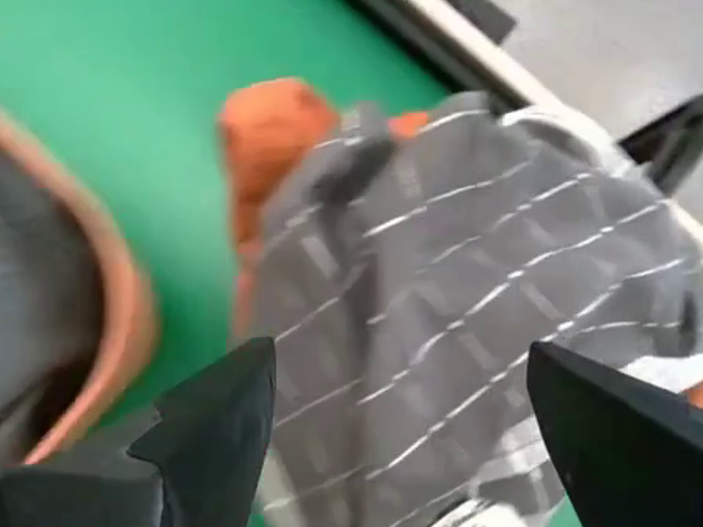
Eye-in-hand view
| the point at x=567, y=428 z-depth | 8.8 centimeters. |
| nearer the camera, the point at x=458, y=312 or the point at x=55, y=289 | The point at x=55, y=289. |
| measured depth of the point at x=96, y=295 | 19.8 centimeters. |
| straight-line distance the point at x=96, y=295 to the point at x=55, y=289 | 1.9 centimeters. |
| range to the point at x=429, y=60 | 31.3 centimeters. |
